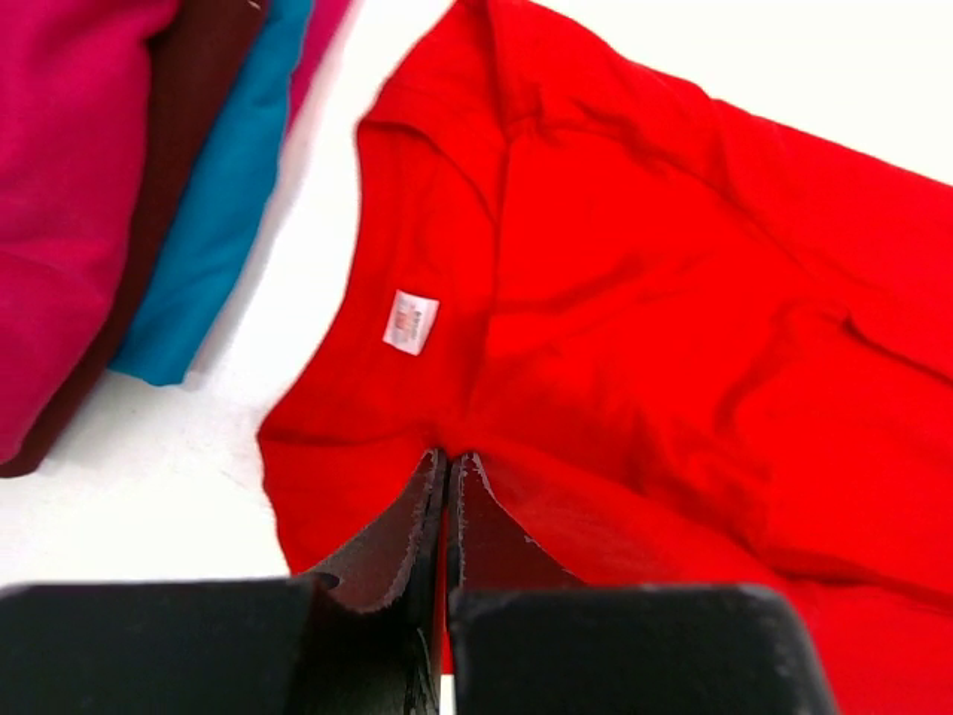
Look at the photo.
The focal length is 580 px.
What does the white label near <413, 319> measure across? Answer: 1.9 centimeters
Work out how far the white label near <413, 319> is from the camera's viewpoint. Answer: 26.4 centimeters
